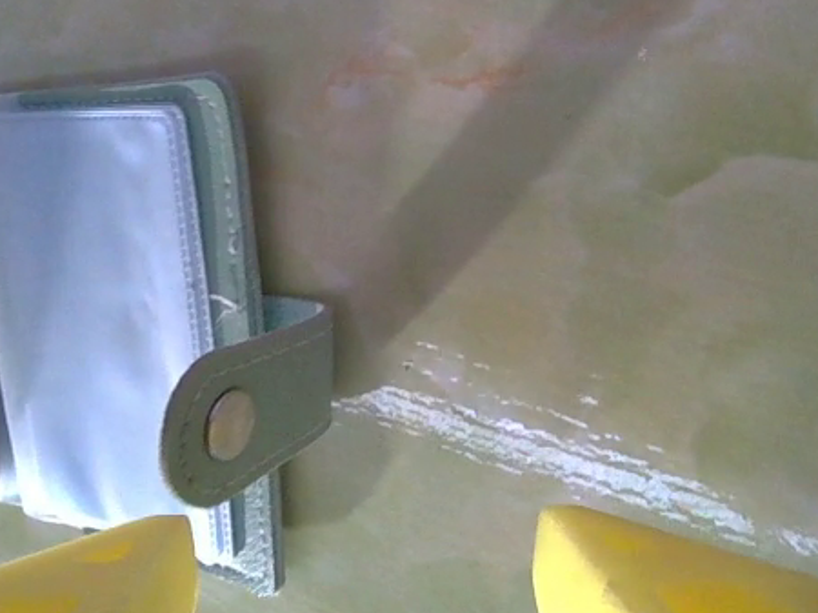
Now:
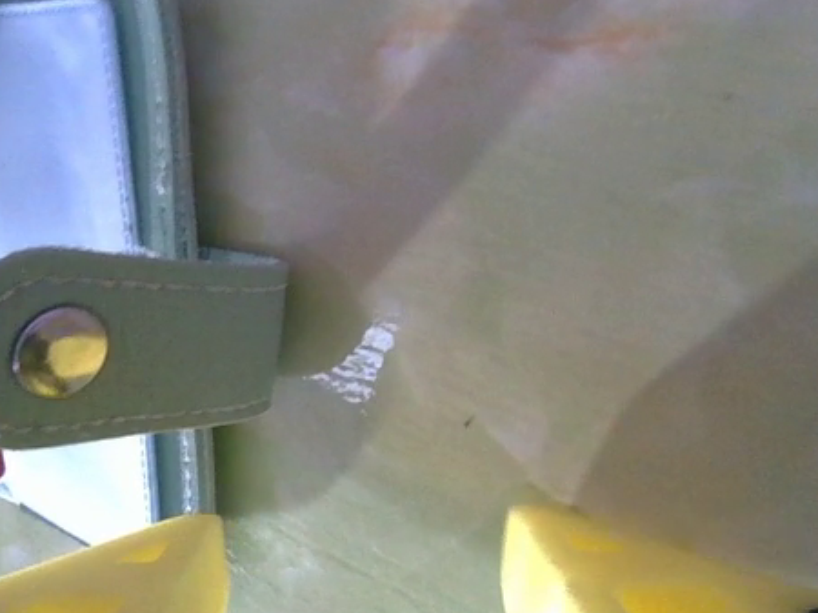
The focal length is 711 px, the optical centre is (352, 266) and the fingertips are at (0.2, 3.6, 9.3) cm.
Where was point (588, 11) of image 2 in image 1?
[473, 58]
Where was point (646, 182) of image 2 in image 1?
[521, 177]
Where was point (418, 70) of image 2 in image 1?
[360, 102]
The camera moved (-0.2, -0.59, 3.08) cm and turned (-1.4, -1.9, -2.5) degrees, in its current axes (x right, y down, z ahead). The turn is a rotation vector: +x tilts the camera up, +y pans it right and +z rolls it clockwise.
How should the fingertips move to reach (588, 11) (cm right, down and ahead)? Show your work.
Match in image 1: (473, 58)
Lens distortion: small
Without the rotation = (473, 58) rotated by (1.4, 1.9, 2.5) degrees = (508, 44)
Disparity in x = 508 - 588 = -80 px
Pixels from centre = 508 - 352 = 156 px
Depth = (focal length * move right - pixels from centre * move ahead) / disparity = (711 * (-0.2) - 156 * 3.08) / (-80) = (-142.2 - 480.48) / (-80) = -622.68 / (-80) = 7.8 cm
Right of the camera = (x - centre x) * depth / focal length = (588 - 352) * 7.8 / 711 = 2.6 cm
Down from the camera = (y - centre y) * depth / focal length = (11 - 266) * 7.8 / 711 = -2.8 cm
Offset = (right, down, depth) - fingertips = (2.6, -2.8, 7.8) - (0.2, 3.6, 9.3) = (2.4, -6.4, -1.5) cm
Between the fingers? no
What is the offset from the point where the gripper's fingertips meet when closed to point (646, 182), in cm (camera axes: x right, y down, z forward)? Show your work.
Match in image 1: (521, 177)
Lens distortion: small
Without the rotation = (521, 177) rotated by (1.4, 1.9, 2.5) degrees = (551, 167)
Disparity in x = 551 - 646 = -95 px
Pixels from centre = 551 - 352 = 199 px
Depth = (focal length * move right - pixels from centre * move ahead) / disparity = (711 * (-0.2) - 199 * 3.08) / (-95) = (-142.2 - 612.92) / (-95) = -755.12 / (-95) = 7.9 cm
Right of the camera = (x - centre x) * depth / focal length = (646 - 352) * 7.9 / 711 = 3.3 cm
Down from the camera = (y - centre y) * depth / focal length = (182 - 266) * 7.9 / 711 = -0.9 cm
Offset = (right, down, depth) - fingertips = (3.3, -0.9, 7.9) - (0.2, 3.6, 9.3) = (3.1, -4.5, -1.4) cm
Between the fingers? no
